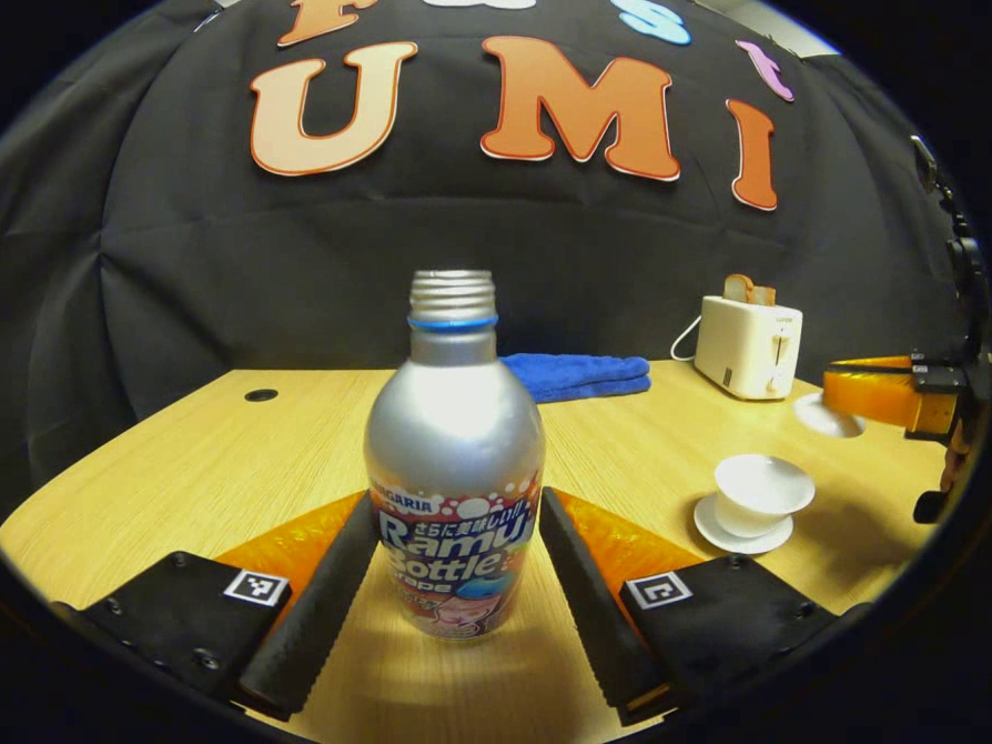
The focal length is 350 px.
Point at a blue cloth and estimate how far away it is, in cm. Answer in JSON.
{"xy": [557, 375], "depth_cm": 48.7}
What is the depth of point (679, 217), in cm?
50.4
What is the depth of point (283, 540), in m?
0.097
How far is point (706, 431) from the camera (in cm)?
34.0
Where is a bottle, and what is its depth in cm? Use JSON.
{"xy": [453, 448], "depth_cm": 9.5}
